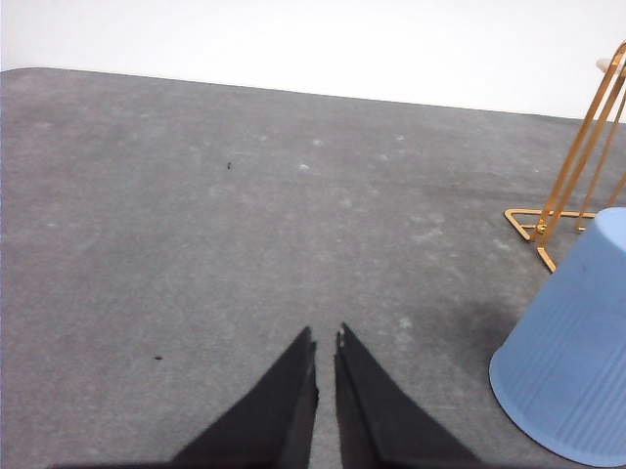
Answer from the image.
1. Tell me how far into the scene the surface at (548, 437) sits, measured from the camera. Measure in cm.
Around 22.9 cm.
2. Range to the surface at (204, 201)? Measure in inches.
Depth: 15.4 in.
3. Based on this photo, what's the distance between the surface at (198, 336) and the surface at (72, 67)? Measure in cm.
About 59.3 cm apart.
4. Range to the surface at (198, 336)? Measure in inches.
It's roughly 10.4 in from the lens.
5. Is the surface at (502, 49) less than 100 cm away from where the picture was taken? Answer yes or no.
Yes
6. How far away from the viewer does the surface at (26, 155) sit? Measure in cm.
Looks like 42.7 cm.
